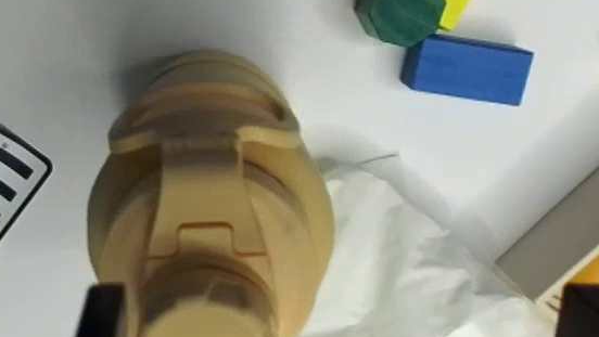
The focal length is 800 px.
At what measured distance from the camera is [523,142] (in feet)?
1.628

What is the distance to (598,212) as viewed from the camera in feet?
1.556

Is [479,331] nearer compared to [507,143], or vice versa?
[479,331]

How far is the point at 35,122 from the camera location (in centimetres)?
45.5

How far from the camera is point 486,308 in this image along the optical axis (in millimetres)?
441

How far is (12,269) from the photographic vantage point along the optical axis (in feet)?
1.562

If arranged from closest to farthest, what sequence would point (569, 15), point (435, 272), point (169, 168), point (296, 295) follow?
point (169, 168)
point (296, 295)
point (435, 272)
point (569, 15)

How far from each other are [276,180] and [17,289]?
0.947 ft

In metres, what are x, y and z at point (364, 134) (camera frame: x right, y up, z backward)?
(0.037, 0.019, -0.482)

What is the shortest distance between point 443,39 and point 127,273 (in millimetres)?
258

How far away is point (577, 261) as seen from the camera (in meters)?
0.454

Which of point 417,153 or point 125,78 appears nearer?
point 125,78

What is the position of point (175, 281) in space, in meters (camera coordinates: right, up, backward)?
(-0.035, -0.032, -0.223)

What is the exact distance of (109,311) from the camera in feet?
0.447

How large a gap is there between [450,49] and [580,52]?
90mm

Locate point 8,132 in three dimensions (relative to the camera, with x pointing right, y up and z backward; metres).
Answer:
(-0.172, 0.022, -0.454)

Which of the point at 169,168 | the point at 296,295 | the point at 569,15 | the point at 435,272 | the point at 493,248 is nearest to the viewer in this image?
the point at 169,168

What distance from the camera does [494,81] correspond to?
1.477 ft

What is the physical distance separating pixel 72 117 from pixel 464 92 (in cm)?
22.1

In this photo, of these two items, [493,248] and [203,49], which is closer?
[203,49]

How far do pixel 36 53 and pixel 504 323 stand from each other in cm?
30.6

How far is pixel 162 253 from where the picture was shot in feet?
0.754

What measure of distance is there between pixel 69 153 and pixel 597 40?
1.015 feet
